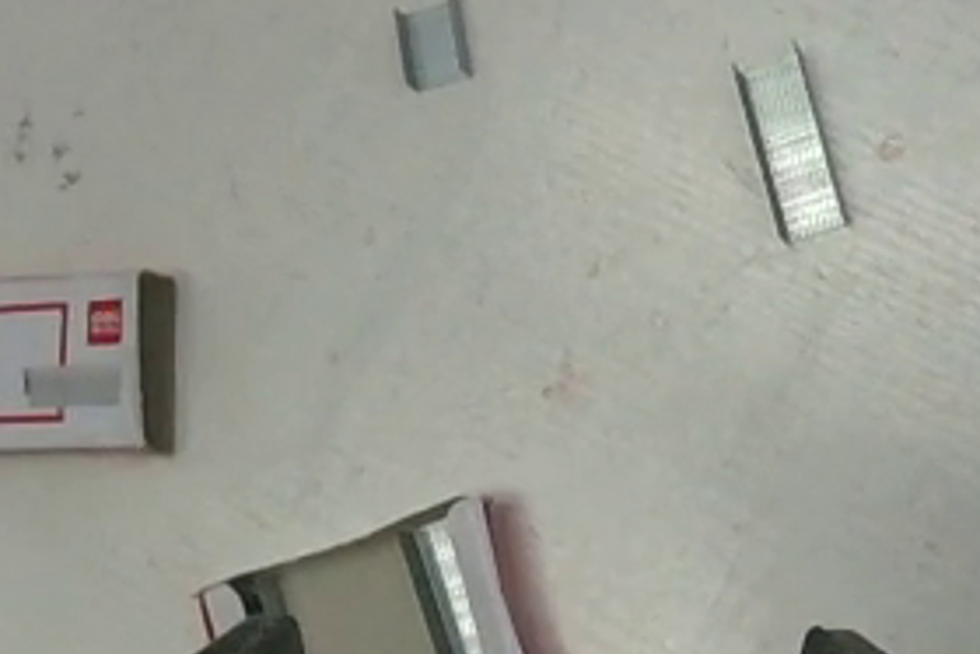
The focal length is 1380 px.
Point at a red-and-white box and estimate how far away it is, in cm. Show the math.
Location: (33, 361)
Endpoints: (40, 278), (40, 449)
Size in the image = 449 - 278 = 171 px
Actual size: about 3.8 cm
Depth = focal length * actual size / size in the image = 1380 * 3.8 / 171 = 30.7 cm
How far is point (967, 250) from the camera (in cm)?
25.5
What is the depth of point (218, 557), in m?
0.303
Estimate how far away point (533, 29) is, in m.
0.282
